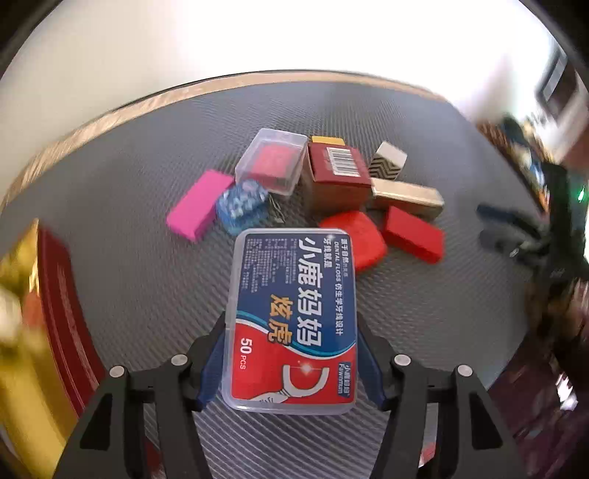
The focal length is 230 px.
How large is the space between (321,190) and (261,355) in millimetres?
123

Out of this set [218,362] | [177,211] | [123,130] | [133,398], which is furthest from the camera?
[123,130]

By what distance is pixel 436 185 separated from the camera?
26.1cm

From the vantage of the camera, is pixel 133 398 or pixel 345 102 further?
pixel 345 102

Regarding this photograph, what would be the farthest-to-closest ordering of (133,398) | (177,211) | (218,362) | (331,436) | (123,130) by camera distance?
(123,130) > (177,211) > (331,436) > (218,362) > (133,398)

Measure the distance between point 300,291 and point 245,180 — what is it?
0.122 meters

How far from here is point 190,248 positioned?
0.187 m

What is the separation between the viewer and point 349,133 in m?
0.292

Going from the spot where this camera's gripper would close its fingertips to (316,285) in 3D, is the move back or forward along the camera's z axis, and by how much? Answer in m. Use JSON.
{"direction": "back", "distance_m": 0.029}

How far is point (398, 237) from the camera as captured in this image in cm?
18.8

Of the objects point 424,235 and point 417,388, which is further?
point 424,235

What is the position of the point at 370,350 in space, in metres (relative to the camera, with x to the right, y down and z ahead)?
(0.032, 0.039, 0.081)

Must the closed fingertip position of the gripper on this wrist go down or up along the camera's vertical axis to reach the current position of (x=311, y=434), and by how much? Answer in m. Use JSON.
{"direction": "down", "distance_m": 0.100}

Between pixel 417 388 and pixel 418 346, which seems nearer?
pixel 417 388

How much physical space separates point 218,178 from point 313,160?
0.087m

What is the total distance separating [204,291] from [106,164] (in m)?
0.258

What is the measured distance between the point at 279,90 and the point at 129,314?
1.316ft

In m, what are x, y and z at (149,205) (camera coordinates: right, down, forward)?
(-0.151, -0.051, 0.203)

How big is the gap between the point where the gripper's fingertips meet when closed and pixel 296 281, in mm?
36

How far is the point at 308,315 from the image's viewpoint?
0.315 feet

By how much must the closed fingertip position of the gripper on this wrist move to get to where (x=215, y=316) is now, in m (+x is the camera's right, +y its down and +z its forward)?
(-0.058, 0.014, 0.033)

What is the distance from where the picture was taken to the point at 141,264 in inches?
6.87

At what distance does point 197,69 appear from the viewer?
1.022 feet

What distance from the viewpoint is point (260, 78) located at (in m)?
0.355

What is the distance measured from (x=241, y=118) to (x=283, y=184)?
0.171 m

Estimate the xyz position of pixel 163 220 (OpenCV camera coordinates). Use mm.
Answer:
(-126, -32, 197)

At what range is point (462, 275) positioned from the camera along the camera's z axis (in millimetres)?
197
